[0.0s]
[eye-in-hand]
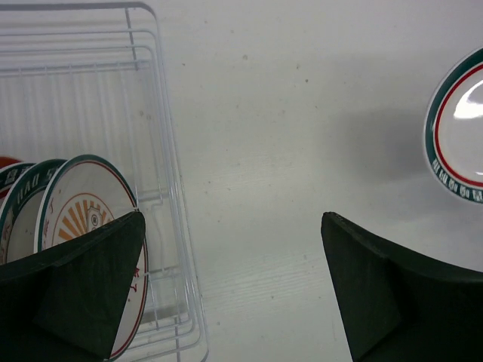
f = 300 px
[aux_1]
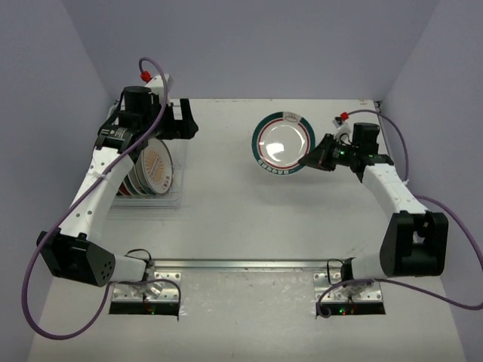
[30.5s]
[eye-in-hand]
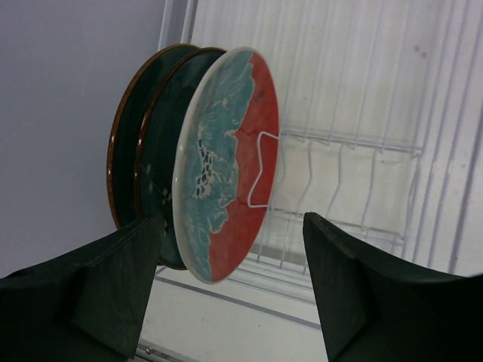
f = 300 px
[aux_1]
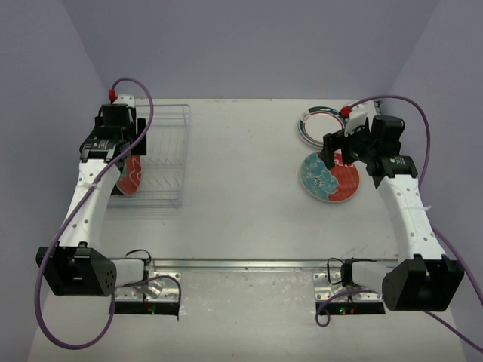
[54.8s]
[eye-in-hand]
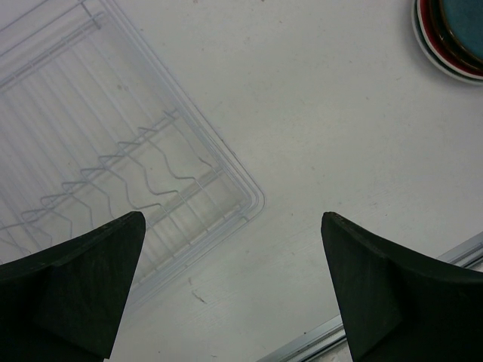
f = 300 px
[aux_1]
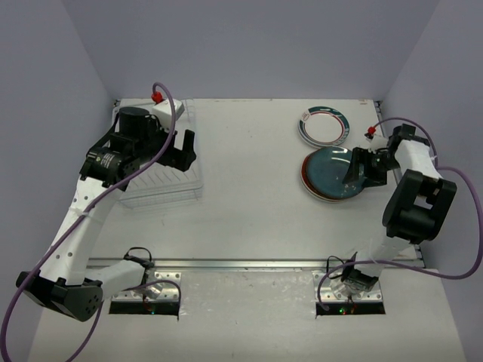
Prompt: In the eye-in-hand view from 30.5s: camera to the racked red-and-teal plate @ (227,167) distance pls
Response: Looks like 0.273 metres.

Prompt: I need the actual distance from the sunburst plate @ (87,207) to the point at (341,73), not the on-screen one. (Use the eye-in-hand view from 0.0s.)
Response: 0.441 metres

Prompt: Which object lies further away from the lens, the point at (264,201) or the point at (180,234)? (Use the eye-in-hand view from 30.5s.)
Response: Looks like the point at (264,201).

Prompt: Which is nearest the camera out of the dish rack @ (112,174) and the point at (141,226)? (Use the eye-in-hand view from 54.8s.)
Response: The point at (141,226), it seems.

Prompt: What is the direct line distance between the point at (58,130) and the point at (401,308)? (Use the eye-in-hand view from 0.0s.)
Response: I get 0.443 metres.

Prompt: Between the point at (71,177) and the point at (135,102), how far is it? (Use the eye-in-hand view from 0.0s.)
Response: It comes to 0.192 metres.

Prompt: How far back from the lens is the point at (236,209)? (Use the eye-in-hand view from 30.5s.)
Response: I'd say 0.296 metres.

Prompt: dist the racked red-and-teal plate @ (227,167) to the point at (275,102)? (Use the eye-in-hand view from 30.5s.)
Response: About 0.110 metres apart.

